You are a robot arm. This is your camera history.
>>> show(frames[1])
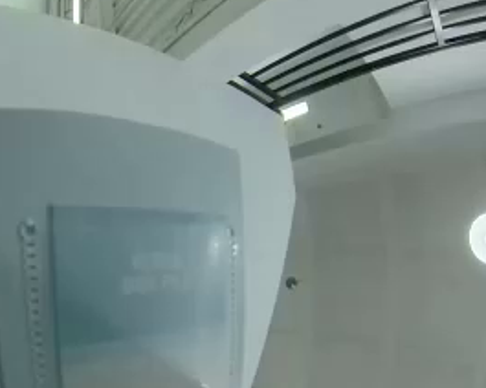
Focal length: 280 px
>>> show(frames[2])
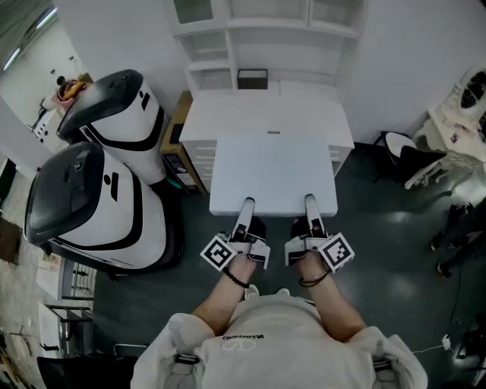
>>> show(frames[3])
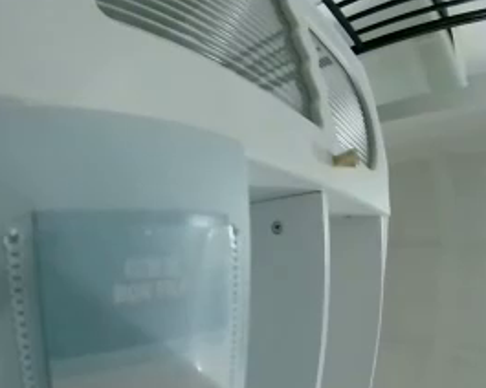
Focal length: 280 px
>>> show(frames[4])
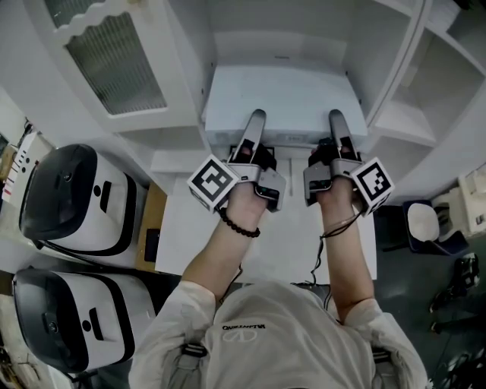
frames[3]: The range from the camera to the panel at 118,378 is 0.2 feet.
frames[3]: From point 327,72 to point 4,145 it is 1.4 feet.
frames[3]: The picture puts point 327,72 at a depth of 1.4 feet.
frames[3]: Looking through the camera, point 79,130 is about 0.2 feet away.
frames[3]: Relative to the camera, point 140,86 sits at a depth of 0.4 feet.
